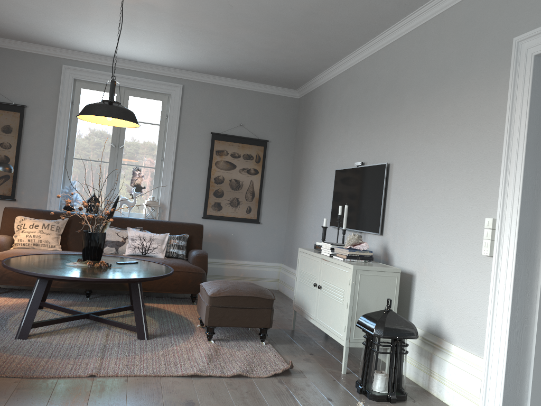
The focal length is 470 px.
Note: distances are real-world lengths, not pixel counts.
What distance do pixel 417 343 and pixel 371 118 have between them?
207 centimetres

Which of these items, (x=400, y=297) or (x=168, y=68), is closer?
(x=400, y=297)

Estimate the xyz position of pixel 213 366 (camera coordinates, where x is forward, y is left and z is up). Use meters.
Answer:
(3.08, 0.38, -1.10)

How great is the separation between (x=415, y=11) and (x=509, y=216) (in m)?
1.89

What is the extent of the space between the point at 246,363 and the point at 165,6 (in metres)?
3.02

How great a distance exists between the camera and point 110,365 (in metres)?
2.95

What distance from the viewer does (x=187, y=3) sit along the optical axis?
3947 mm

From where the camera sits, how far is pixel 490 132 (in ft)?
9.31

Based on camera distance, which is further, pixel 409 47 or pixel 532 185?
pixel 409 47

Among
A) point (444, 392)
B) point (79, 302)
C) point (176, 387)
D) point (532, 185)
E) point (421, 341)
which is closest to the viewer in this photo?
point (532, 185)

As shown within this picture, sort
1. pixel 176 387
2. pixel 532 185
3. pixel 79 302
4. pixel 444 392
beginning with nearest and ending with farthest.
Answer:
pixel 532 185, pixel 176 387, pixel 444 392, pixel 79 302

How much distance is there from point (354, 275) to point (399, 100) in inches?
61.9

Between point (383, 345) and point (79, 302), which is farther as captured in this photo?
point (79, 302)

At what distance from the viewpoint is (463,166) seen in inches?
120

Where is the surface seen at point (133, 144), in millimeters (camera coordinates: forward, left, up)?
(5954, 1736, 703)

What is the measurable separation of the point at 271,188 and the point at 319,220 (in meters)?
1.27

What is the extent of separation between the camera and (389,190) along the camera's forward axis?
3.90 metres

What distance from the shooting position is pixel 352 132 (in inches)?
186

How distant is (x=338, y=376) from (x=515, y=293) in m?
1.29

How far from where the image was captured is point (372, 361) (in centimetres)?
289

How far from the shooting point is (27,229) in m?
4.84

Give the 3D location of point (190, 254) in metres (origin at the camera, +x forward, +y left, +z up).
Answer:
(5.24, 0.90, -0.60)

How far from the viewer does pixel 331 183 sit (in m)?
5.10
